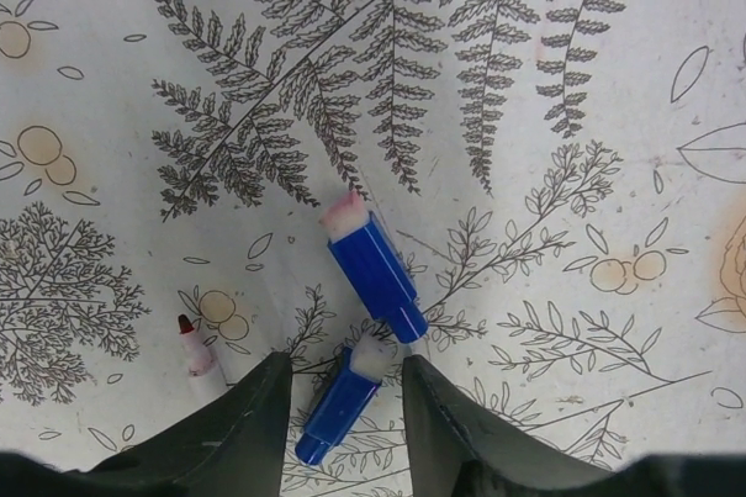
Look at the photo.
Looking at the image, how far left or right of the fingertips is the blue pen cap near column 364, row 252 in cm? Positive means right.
0.4
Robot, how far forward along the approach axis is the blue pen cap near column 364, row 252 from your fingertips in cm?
0.9
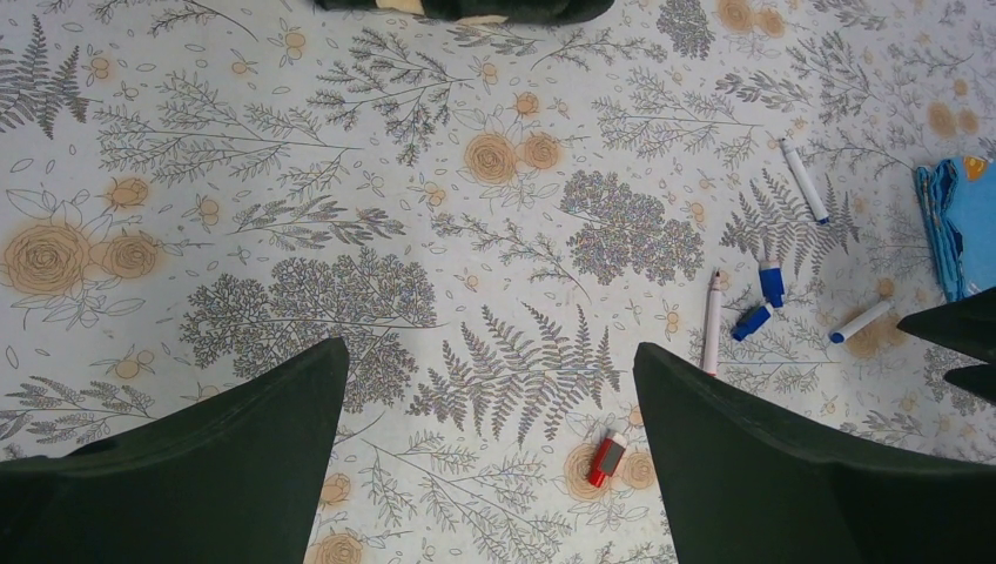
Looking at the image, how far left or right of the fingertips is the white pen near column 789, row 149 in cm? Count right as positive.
26.1
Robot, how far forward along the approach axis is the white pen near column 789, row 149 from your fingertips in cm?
30.2
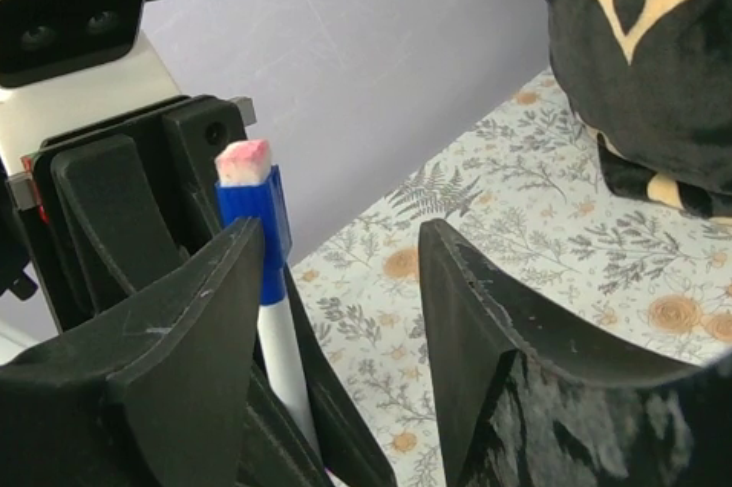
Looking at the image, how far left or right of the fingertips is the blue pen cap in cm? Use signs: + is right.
-1.8
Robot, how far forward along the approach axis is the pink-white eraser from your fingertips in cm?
1.1
